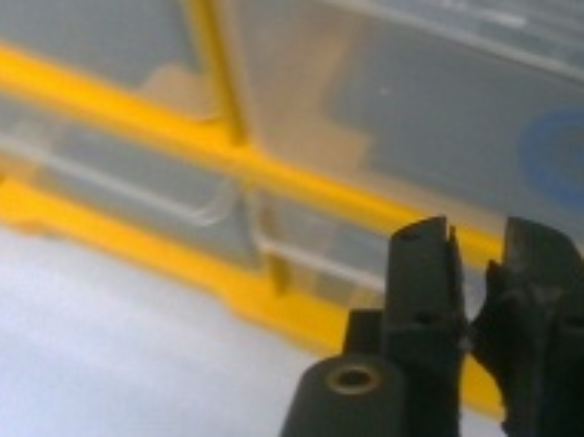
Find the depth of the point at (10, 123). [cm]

It's roughly 20.0 centimeters from the lens.

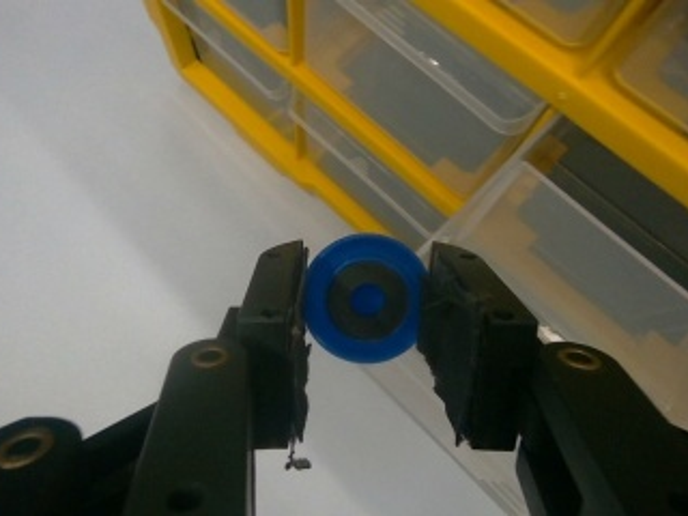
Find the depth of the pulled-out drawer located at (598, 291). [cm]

It's roughly 19.7 centimeters from the lens.

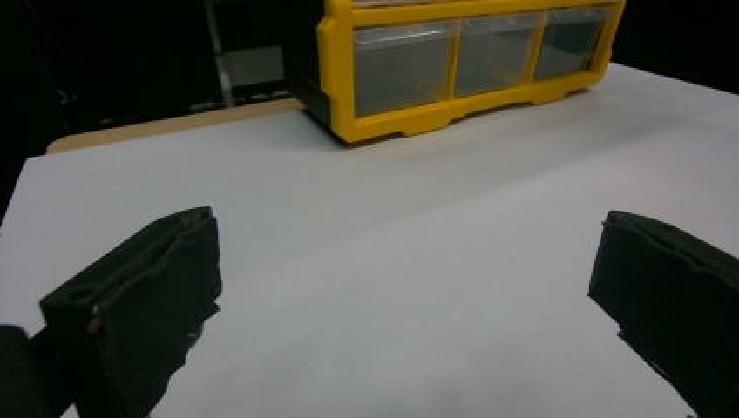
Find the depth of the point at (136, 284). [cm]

It's roughly 6.2 centimeters from the lens.

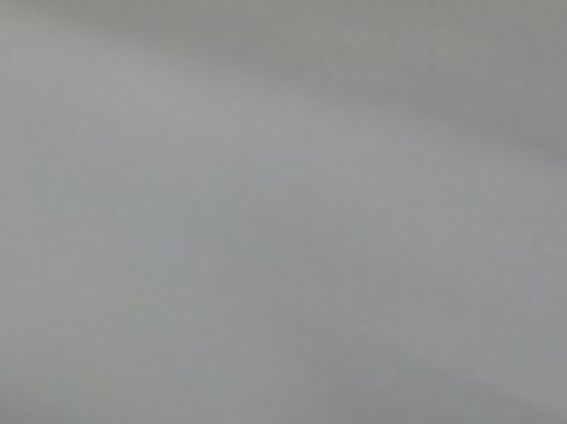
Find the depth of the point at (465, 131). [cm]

It's roughly 23.9 centimeters from the lens.

